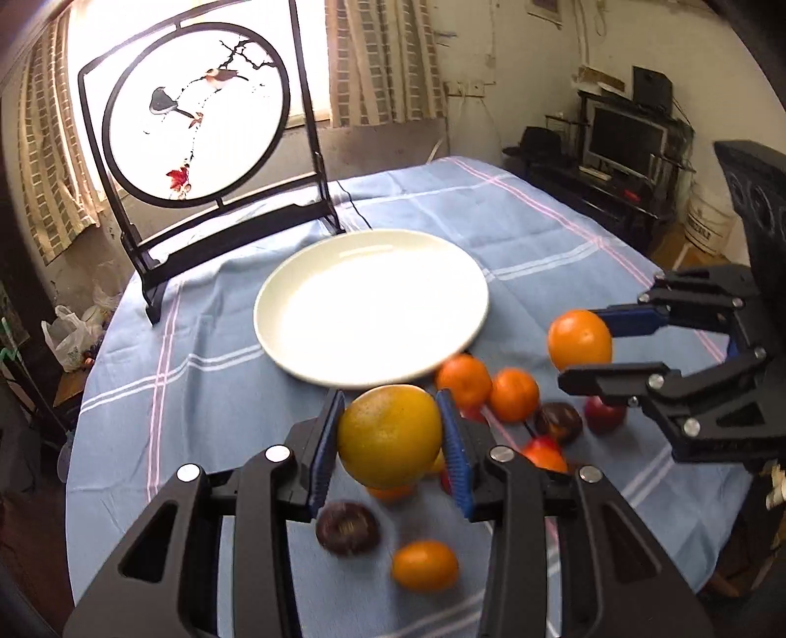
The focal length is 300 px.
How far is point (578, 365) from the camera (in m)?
0.113
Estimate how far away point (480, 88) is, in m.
0.991
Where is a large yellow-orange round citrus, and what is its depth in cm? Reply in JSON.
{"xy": [389, 437], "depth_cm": 8.9}
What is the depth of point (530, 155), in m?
1.065
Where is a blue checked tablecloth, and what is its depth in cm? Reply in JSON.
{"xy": [197, 393], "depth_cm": 26.7}
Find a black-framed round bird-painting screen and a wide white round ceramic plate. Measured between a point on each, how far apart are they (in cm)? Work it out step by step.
Black-framed round bird-painting screen: pixel (197, 113), depth ≈ 28.8 cm
Wide white round ceramic plate: pixel (275, 300), depth ≈ 33.9 cm
Difference in the image plane ≈ 30.8 cm
Depth difference = 33.9 − 28.8 = 5.1 cm
Distance = √(difference in the image plane² + depth difference²) = √(30.8² + 5.1²) = 31.2 cm
